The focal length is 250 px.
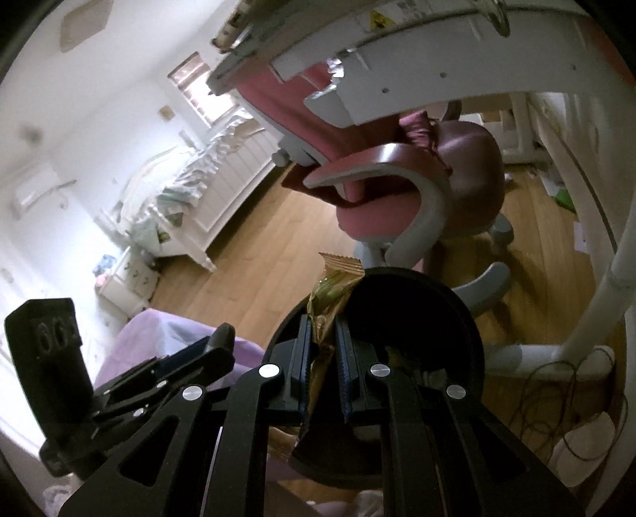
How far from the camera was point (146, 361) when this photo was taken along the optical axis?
0.162 metres

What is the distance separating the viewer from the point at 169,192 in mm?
1508

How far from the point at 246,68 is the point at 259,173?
7.081ft

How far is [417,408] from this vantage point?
0.196 ft

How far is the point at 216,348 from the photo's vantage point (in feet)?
0.470

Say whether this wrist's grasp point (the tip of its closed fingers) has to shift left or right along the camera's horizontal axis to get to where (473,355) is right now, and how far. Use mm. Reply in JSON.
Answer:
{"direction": "right", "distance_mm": 153}

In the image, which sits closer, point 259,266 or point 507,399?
point 507,399

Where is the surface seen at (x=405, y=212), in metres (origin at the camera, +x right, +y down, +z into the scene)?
(0.152, -0.094, 0.416)

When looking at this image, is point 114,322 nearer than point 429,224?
No

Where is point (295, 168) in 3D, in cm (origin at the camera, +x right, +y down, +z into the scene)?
(-5.9, -23.7, 56.8)

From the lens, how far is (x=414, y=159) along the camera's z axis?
285mm

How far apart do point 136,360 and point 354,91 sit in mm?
526

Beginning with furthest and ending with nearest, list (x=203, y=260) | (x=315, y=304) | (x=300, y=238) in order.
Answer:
1. (x=203, y=260)
2. (x=300, y=238)
3. (x=315, y=304)

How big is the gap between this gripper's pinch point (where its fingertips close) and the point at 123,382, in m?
0.172

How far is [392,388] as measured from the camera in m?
0.070

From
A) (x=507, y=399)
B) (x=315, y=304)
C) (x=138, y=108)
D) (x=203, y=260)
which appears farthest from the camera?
(x=138, y=108)

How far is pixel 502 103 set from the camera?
53.6cm

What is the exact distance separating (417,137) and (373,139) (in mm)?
163

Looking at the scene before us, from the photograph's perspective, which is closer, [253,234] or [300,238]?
[300,238]

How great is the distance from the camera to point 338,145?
397 mm

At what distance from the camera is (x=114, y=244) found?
8.409 ft

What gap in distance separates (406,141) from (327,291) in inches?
23.84

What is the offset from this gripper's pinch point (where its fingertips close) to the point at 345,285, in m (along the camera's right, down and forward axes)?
(0.013, -0.026, 0.002)

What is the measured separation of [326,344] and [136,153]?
4251 mm

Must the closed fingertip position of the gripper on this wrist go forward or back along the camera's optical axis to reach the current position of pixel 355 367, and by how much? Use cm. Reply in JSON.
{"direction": "back", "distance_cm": 4.6}

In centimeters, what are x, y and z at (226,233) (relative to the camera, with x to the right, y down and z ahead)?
(-85.0, -29.6, 212.4)

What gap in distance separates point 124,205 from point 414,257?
12.563 ft
